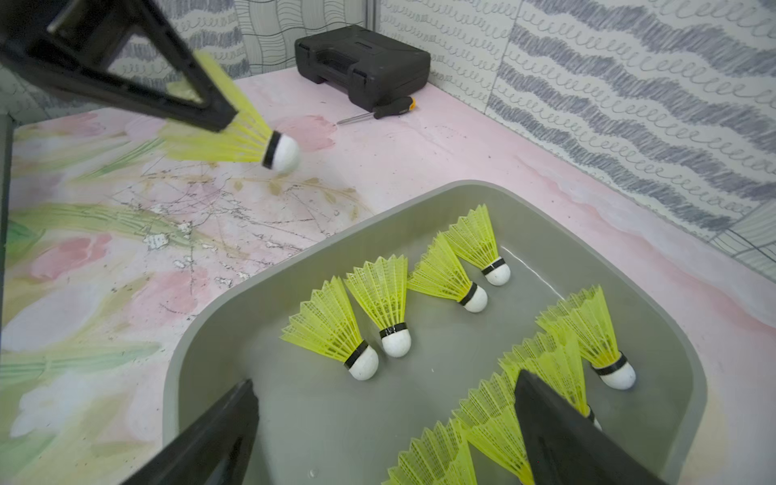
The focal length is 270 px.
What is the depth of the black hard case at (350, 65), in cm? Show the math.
Actual size ≈ 26.8 cm
Opposite edges: (294, 44), (417, 91)
Size in pixels = √((417 - 294)² + (91 - 44)²) = 132 px
Depth = focal length × actual size / size in pixels = 270 × 26.8 / 132 = 54.8 cm
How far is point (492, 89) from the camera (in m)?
0.556
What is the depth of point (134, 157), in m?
0.396
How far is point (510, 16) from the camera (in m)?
0.478
